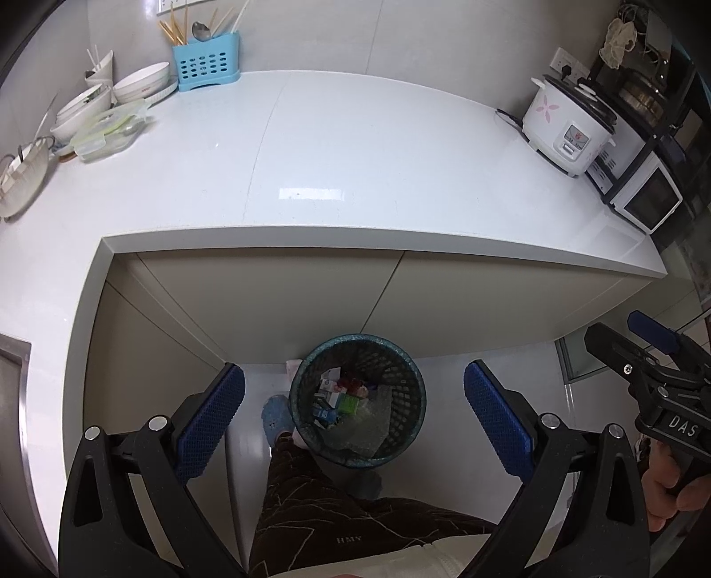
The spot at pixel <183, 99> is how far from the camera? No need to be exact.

0.41m.

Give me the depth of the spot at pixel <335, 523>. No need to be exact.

0.26m.

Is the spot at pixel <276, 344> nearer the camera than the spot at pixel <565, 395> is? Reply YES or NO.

YES.

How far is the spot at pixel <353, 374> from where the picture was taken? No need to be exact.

0.74m.

